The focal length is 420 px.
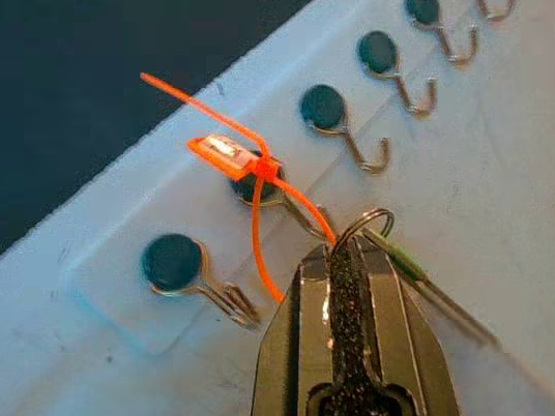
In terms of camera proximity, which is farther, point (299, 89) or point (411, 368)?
point (299, 89)

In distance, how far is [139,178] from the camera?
13.9cm

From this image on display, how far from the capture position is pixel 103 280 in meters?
0.13

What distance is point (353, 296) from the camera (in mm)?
81

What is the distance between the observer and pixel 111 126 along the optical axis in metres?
0.14

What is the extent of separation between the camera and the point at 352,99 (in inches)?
6.78

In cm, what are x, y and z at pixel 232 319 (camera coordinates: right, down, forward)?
(-1.5, 3.7, 14.0)

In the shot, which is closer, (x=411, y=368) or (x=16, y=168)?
(x=411, y=368)

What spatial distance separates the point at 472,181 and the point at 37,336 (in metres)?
0.18

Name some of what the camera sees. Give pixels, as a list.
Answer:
- key ring [362,227]
- hook [298,214]
- orange zip tie [267,169]

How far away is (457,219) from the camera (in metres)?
0.18

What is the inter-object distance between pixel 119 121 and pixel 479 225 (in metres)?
0.16

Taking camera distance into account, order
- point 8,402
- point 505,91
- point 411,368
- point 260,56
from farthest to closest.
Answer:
point 505,91, point 260,56, point 8,402, point 411,368

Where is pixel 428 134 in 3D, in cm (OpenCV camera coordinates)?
(6.7, -3.3, 18.5)

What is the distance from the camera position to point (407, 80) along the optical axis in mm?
185

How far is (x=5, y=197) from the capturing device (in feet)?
0.42

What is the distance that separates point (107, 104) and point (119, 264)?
0.173 ft

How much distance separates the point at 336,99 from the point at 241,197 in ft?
0.19
